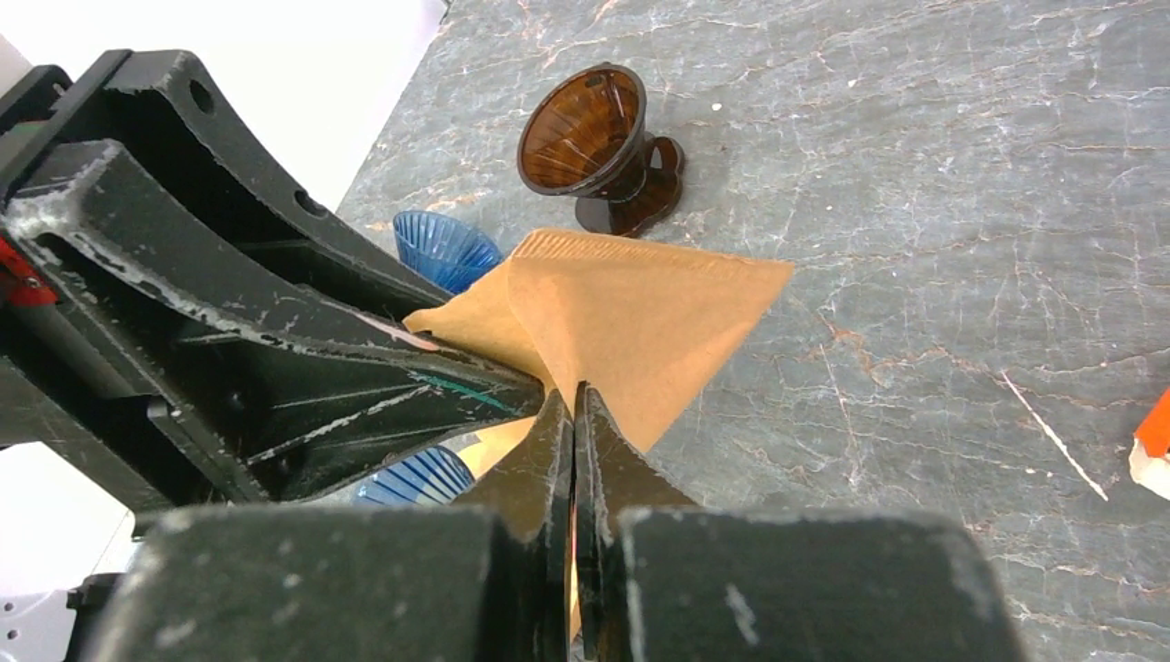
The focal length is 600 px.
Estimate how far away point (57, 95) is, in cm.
12.2
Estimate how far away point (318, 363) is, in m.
0.144
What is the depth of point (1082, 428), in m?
0.271
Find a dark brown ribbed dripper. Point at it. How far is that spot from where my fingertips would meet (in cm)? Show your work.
Where the fingertips would meet: pixel (575, 400), depth ≈ 15.0 cm
Dark brown ribbed dripper: pixel (582, 124), depth ≈ 45.7 cm
Ahead = object depth - fingertip depth = 45.7 - 15.0 = 30.7 cm
Right of the fingertips ≈ 0.2 cm
Down from the fingertips ≈ -17.7 cm
Distance = √(ahead² + right² + down²) = √(30.7² + 0.2² + (-17.7)²) = 35.4 cm
